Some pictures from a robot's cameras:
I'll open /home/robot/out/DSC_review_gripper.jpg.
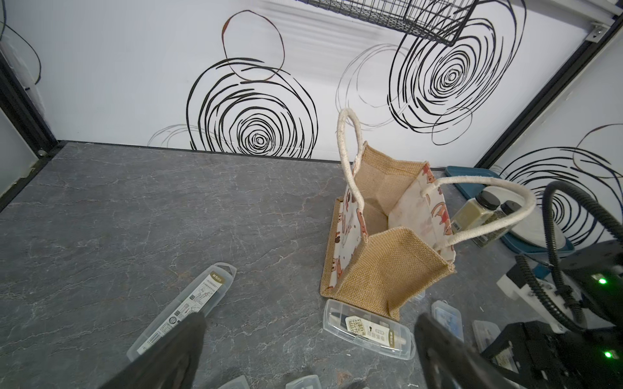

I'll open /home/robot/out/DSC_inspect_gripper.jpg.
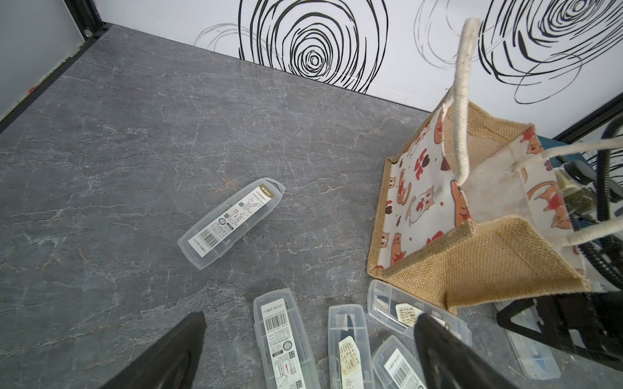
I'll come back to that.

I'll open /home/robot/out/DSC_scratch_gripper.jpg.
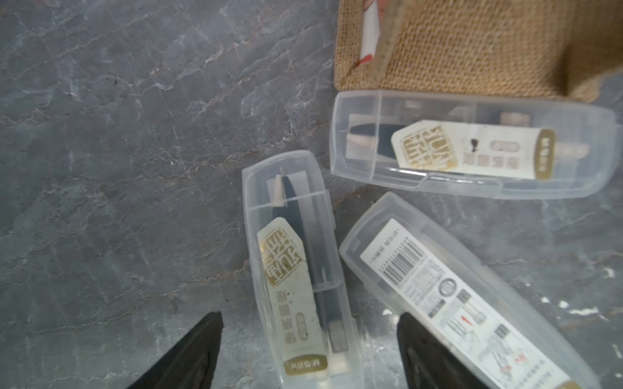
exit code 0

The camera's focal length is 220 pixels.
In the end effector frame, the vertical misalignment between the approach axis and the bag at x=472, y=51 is 9.9 cm up.
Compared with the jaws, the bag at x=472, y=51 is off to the right.
